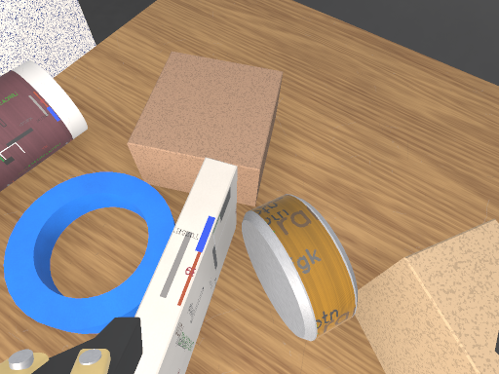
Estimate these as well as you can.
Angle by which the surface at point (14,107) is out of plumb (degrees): 59
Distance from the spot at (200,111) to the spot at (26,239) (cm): 14.9
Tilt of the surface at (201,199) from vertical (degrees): 90
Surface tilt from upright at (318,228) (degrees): 85
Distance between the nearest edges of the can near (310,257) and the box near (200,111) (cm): 2.1
